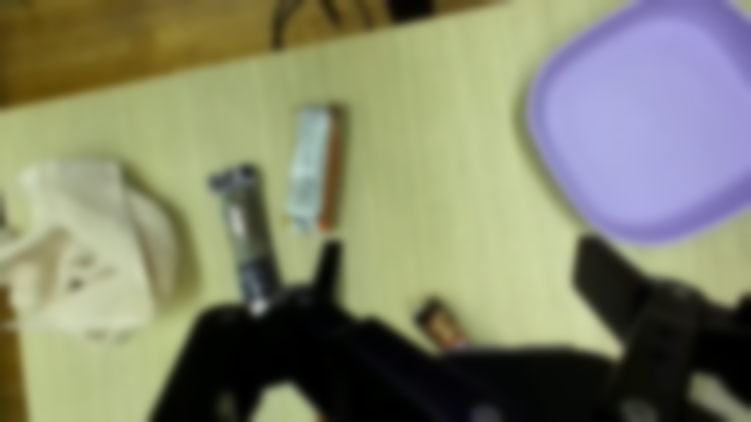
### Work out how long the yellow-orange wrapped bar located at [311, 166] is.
Around 11.7 cm, longest side.

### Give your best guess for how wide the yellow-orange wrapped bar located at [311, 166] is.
That'd be about 4.2 cm.

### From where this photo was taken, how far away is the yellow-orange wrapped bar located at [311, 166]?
Somewhere near 39.0 cm.

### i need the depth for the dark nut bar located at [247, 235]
Its depth is about 40.7 cm.

